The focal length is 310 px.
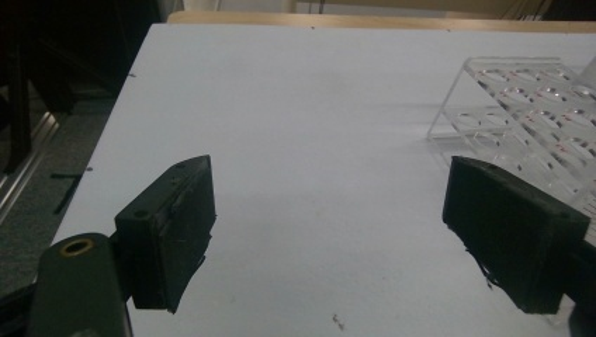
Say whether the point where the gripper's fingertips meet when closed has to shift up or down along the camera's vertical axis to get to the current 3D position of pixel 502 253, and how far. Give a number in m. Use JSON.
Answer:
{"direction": "down", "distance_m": 0.020}

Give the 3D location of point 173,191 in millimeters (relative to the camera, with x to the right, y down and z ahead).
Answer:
(-30, 6, 74)

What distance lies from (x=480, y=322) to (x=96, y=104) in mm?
1528

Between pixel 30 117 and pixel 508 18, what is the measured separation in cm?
214.2

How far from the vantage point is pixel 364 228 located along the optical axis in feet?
0.641

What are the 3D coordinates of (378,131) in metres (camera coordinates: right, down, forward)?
(0.070, -0.032, 0.264)

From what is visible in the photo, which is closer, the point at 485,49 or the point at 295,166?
the point at 295,166

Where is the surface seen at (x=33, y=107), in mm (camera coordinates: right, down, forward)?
(-1047, -242, 1197)

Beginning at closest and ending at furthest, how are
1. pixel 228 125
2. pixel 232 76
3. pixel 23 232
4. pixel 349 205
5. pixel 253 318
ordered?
pixel 253 318 < pixel 349 205 < pixel 228 125 < pixel 232 76 < pixel 23 232

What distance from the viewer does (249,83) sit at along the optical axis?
0.980ft

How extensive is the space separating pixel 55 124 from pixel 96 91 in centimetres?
19.9

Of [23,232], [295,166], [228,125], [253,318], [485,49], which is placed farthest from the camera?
[23,232]

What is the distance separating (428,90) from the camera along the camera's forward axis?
319 mm

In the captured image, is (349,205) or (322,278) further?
(349,205)

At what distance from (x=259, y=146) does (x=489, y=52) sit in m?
0.352

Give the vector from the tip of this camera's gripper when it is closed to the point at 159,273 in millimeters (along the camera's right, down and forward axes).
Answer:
(-40, 21, -46)

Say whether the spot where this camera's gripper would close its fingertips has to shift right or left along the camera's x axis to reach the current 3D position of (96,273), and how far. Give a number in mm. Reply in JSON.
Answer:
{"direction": "left", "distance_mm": 46}

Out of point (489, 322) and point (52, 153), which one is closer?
point (489, 322)

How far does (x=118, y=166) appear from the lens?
0.213m

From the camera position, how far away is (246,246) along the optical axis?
0.592 ft

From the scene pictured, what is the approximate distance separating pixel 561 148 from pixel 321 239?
0.138m

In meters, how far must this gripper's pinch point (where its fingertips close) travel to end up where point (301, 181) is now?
0.107

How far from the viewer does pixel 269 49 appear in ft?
1.152

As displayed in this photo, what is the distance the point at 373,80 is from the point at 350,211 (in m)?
0.177

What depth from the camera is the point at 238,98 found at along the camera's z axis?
0.280 meters

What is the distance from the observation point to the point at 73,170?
1.046 m

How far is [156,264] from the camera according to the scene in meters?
0.065
